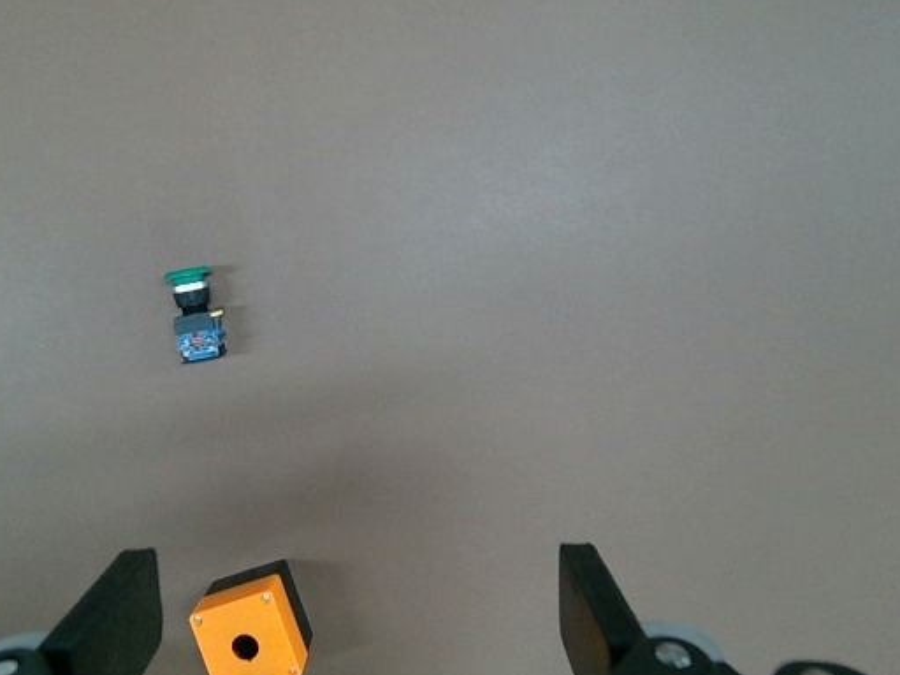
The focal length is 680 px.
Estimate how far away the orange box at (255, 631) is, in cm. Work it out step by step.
Actual span ≈ 8.9 cm
Edge pixels: (199, 650), (304, 615)
Span in pixels = √((304 - 199)² + (650 - 615)²) = 111 px
Depth = focal length × actual span / span in pixels = 680 × 8.9 / 111 = 54.5 cm
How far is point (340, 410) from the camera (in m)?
0.59
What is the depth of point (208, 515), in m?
0.60
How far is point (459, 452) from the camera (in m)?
0.59
